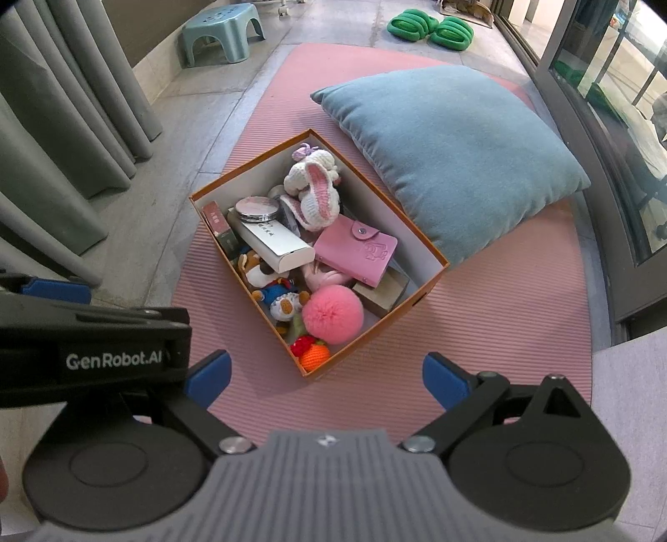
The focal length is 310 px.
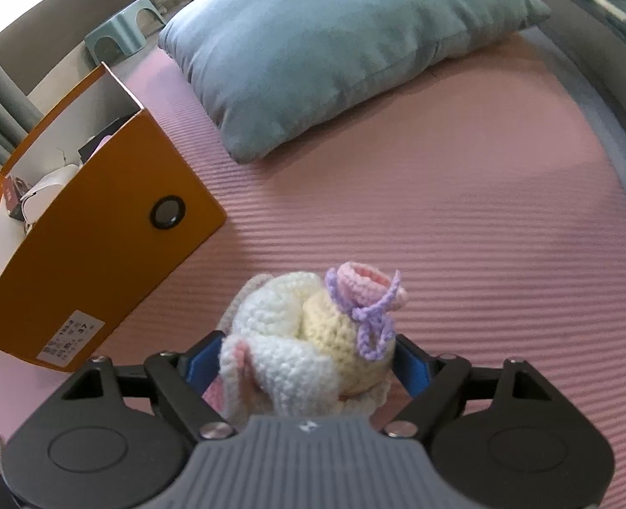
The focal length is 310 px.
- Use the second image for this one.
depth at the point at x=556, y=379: 12.5 centimeters.
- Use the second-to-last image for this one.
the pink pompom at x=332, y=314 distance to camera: 38.8 centimeters.
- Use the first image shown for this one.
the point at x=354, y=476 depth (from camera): 4.7 centimeters.
